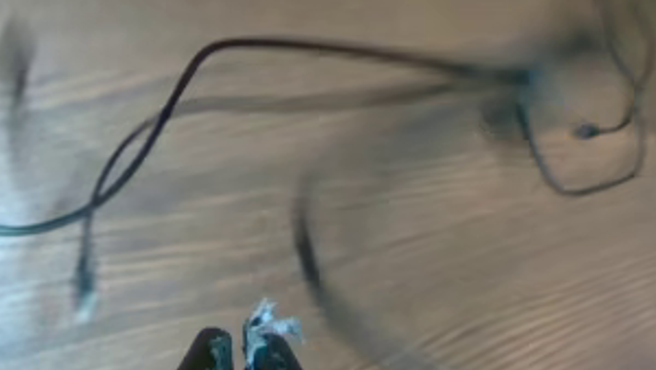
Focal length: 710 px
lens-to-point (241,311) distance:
0.585 metres
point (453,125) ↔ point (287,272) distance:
0.265 metres
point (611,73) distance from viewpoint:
0.954 metres
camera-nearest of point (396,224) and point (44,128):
point (44,128)
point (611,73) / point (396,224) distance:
0.437 metres
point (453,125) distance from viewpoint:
0.770 metres
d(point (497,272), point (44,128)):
0.468 metres
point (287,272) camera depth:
0.617 metres
